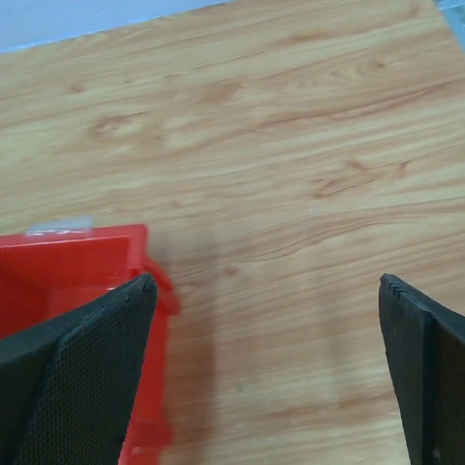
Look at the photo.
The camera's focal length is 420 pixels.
State the distance between the gripper fingertips and the red bin at (x=33, y=276).
(a) 96.0 centimeters (b) 47.6 centimeters (c) 23.6 centimeters
Answer:
c
